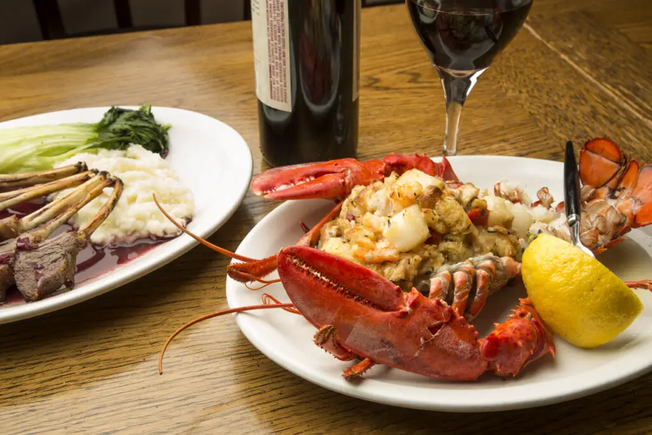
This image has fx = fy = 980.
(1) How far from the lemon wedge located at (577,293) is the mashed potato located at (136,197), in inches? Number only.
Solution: 13
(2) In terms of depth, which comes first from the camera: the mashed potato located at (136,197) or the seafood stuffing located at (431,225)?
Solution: seafood stuffing
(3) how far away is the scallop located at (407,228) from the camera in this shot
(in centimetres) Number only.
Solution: 61
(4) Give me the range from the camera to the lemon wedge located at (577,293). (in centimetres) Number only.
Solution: 57
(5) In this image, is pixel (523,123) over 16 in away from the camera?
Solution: Yes.
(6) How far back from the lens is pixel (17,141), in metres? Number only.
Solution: 0.81
